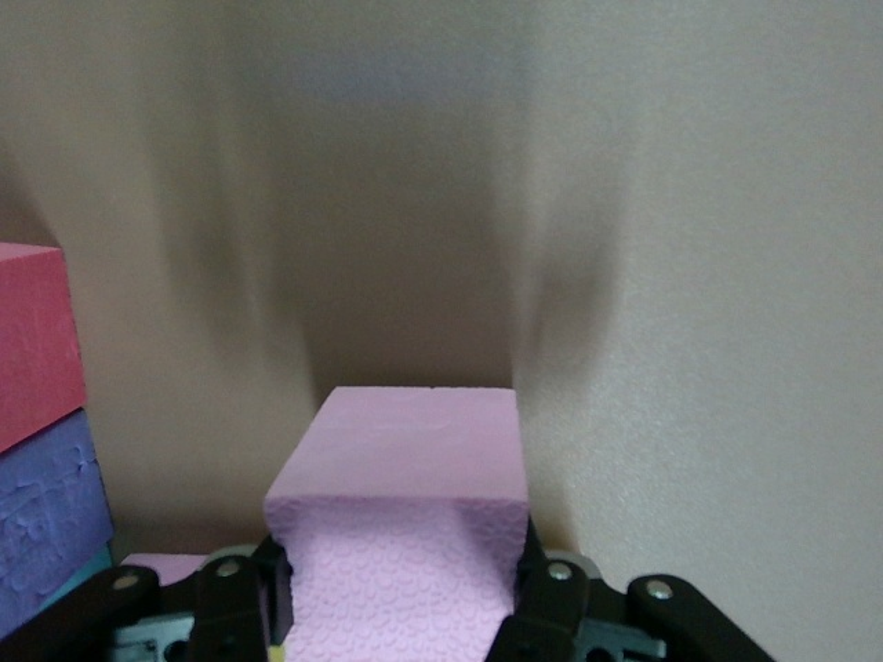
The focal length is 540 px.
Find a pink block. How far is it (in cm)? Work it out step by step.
Position in the image: (42, 368)
Opposite edges: (42, 247), (42, 428)
Size in pixels = 428 - 247 = 181 px
True size ≈ 6.3 cm
Depth = focal length × true size / size in pixels = 540 × 6.3 / 181 = 18.8 cm
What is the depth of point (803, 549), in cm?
18.2
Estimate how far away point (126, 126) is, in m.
0.171
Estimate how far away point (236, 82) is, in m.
0.162
